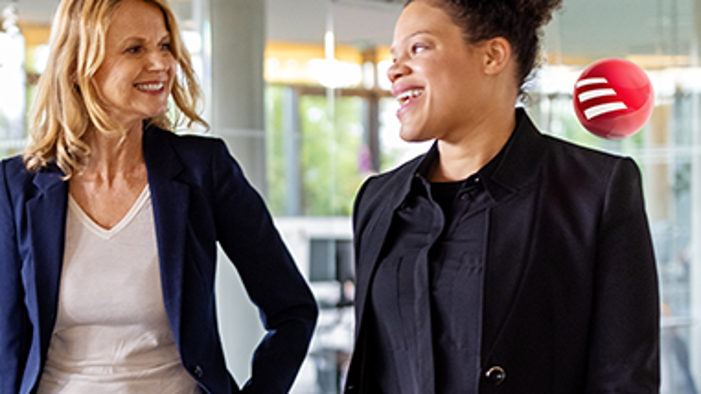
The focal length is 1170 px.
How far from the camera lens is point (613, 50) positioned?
21.9ft

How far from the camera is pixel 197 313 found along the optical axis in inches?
78.9

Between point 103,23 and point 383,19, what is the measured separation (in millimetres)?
3868

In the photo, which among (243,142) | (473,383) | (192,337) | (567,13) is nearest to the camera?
(473,383)

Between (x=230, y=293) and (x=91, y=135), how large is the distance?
316 centimetres

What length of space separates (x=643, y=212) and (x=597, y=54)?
5.10 meters

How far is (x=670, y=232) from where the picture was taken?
7262 millimetres

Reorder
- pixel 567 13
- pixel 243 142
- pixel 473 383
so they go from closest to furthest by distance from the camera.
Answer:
pixel 473 383 < pixel 243 142 < pixel 567 13

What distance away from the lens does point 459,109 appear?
5.38 feet

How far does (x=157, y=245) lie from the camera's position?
200 cm

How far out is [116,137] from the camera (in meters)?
2.11

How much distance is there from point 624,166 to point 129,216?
2.90 feet

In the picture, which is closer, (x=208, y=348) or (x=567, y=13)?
(x=208, y=348)

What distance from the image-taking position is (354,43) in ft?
18.9

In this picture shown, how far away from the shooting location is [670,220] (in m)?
7.22

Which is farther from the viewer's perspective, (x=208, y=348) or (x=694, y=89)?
(x=694, y=89)

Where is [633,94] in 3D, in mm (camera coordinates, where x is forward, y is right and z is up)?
(2201, 530, 191)

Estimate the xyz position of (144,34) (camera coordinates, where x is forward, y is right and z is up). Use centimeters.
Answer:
(207, -36, 29)

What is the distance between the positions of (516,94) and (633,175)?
0.22 m

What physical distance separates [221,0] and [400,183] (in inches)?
145

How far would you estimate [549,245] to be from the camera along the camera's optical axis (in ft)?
5.13

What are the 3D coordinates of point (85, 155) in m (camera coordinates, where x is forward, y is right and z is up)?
(2.08, -0.47, 0.07)
